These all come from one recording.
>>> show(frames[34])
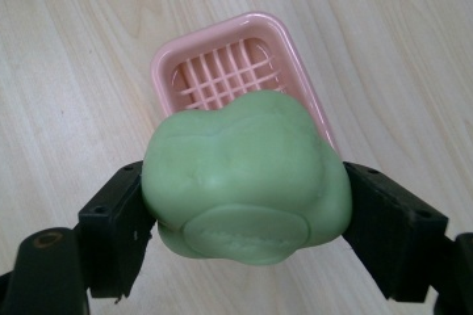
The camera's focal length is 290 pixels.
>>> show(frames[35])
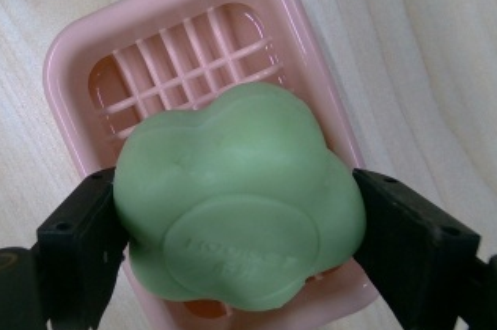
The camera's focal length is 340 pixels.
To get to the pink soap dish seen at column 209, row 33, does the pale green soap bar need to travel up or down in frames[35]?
up

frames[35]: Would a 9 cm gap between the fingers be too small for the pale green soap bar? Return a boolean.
false

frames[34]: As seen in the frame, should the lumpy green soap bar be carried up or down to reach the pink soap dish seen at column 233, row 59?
up

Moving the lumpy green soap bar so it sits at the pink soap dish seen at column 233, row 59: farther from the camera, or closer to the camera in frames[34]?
farther

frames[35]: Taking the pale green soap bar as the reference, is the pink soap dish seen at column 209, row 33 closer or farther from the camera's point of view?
farther

